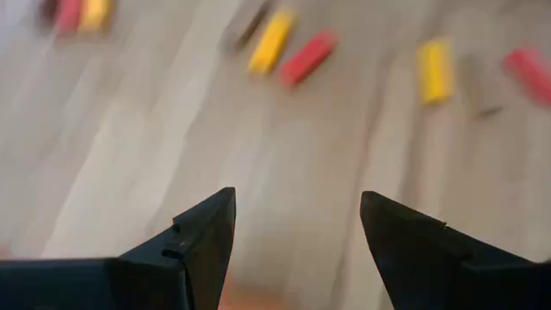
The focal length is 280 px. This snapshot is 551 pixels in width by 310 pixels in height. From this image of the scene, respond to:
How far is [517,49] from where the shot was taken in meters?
0.37

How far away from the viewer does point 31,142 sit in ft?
0.97

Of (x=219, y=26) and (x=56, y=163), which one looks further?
(x=219, y=26)

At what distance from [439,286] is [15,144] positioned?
0.39 m

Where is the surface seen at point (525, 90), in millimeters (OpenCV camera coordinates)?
(320, -82, 357)

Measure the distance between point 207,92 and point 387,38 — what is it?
24.0 centimetres

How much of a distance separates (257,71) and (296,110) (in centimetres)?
6.7

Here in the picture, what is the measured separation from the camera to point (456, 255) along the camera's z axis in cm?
6.2

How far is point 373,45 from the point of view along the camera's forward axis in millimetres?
361

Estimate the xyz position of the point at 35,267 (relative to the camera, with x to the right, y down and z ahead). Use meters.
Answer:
(-0.031, 0.015, 0.036)

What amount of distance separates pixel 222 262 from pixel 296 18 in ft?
1.15

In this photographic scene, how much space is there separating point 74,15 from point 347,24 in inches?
12.92

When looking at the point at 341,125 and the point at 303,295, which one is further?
the point at 341,125

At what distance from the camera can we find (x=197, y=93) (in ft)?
1.07

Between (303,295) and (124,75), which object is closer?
(303,295)

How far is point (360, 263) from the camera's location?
0.933 ft

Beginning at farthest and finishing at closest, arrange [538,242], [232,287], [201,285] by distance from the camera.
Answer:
[538,242] → [232,287] → [201,285]

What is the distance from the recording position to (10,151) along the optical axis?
293 millimetres

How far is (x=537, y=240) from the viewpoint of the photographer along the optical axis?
11.90 inches

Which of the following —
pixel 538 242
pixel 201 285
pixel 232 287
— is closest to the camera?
pixel 201 285

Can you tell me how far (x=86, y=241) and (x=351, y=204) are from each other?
26.8 cm

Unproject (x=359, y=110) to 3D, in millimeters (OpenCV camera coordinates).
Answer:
(99, -52, 334)

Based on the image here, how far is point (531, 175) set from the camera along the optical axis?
32.4 centimetres
